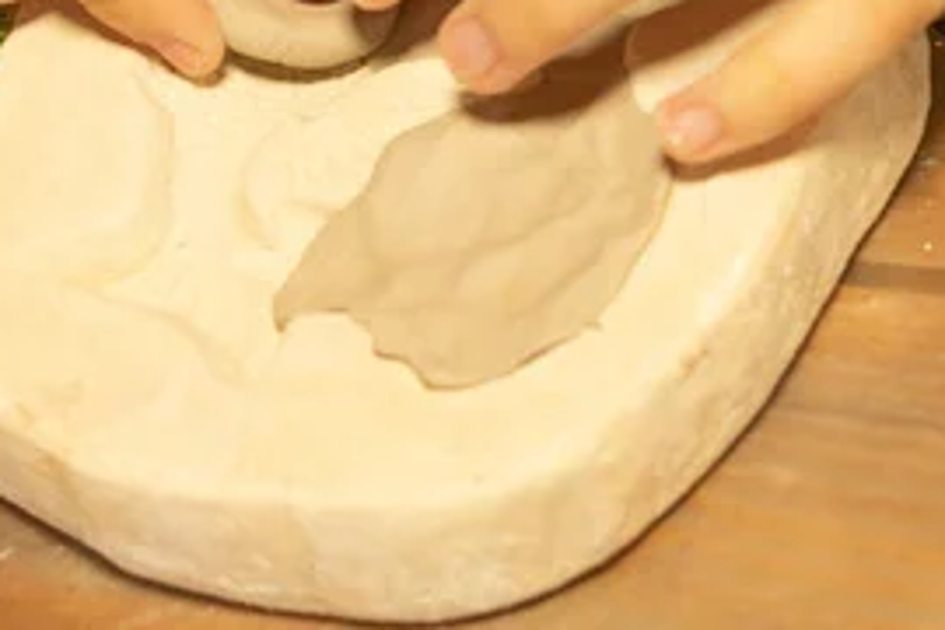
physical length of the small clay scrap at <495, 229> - 5.9 cm
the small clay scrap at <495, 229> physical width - 3.6 cm
